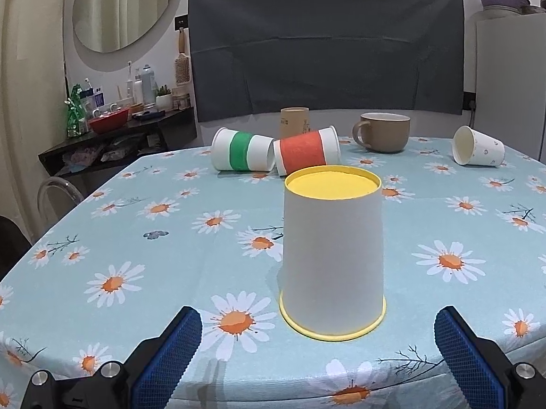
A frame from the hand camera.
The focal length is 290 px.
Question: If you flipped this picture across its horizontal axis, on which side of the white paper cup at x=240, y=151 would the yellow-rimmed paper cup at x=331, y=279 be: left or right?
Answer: Right

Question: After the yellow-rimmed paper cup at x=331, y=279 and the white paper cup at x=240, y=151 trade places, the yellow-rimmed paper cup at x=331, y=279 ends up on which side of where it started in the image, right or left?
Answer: Left

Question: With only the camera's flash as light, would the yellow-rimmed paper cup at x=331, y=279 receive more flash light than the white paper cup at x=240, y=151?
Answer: Yes

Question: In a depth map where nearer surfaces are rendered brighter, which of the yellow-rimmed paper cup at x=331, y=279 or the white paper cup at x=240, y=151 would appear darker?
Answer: The white paper cup

